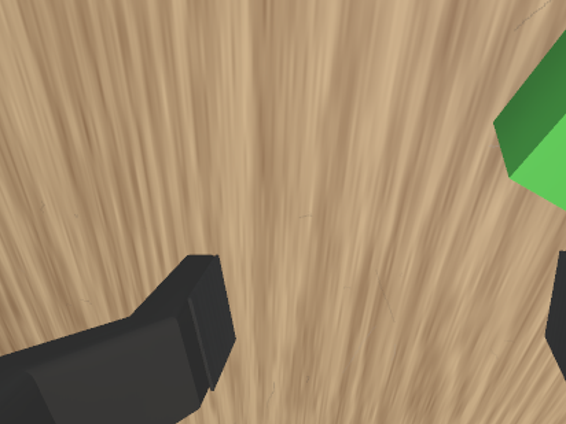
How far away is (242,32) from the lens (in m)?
0.15

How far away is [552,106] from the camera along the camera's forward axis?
0.360ft

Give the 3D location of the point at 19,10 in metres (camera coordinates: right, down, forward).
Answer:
(-0.085, -0.068, 0.174)

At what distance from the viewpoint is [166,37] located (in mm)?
164

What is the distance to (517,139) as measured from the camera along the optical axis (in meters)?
0.12

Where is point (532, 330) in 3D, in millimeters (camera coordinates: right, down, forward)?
(118, 56, 194)

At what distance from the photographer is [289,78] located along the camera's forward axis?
15.9cm

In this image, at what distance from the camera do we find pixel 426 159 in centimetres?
16.1

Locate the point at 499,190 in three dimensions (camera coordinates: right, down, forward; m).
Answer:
(0.083, -0.008, 0.159)

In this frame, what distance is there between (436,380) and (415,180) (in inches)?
4.97

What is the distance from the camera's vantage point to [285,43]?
153 millimetres

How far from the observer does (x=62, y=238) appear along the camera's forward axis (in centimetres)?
23.6

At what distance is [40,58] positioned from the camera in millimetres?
183

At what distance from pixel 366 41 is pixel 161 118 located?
0.08 meters
